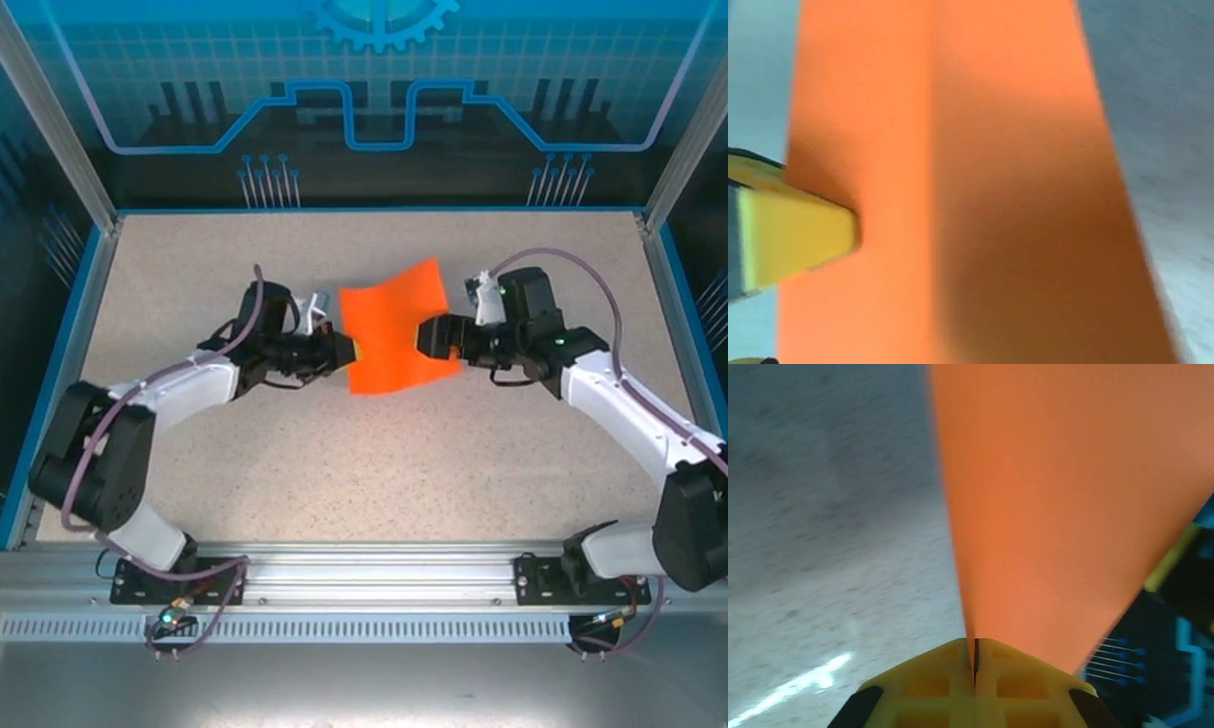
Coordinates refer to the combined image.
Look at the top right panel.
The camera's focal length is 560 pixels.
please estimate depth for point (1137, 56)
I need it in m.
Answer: About 0.278 m.
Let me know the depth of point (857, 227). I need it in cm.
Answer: About 20.2 cm.
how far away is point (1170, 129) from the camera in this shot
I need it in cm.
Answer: Its depth is about 26.0 cm.
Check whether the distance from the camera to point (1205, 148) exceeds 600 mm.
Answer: Nope.
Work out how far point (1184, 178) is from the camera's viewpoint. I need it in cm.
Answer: It's 25.2 cm away.
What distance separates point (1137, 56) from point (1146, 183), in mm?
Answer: It's about 66 mm.
